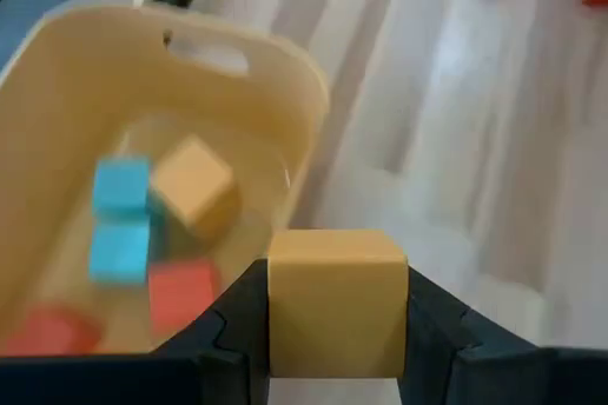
Any idea how wide the small yellow cube near [193, 184] is? Tell me briefly. Approximately 4.9 cm.
Would a 5 cm slot accommodate the blue block near [120, 180] widthwise? Yep.
